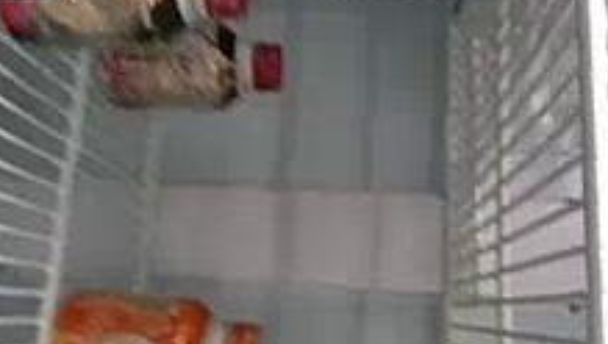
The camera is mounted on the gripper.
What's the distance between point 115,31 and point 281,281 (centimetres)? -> 29.9
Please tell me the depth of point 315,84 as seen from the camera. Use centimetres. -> 58.9
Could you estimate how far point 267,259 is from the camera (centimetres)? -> 54.0
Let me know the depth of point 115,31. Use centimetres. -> 30.1
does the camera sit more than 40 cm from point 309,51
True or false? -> true
